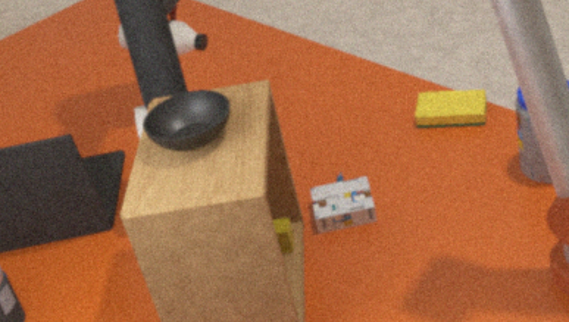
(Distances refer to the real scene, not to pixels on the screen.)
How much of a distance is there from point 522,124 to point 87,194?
0.642 meters

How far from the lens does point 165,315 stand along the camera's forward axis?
1.090m

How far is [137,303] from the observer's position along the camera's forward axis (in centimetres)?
126.4

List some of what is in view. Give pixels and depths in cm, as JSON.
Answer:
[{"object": "box", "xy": [343, 205], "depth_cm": 129.7}, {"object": "sponge", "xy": [452, 109], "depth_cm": 144.1}, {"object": "bowl", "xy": [187, 119], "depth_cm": 113.2}]

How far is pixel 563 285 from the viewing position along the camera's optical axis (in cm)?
110.3

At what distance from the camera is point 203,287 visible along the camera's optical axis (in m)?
1.064

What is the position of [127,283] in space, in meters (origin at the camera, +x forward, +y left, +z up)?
(1.304, 0.221, -0.171)

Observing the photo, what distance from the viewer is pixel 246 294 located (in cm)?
107.0

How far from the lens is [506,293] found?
113.4 centimetres

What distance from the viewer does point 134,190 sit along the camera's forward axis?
104.5cm

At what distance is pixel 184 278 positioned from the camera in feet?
3.464

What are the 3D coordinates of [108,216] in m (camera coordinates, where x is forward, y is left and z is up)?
(1.392, 0.267, -0.083)
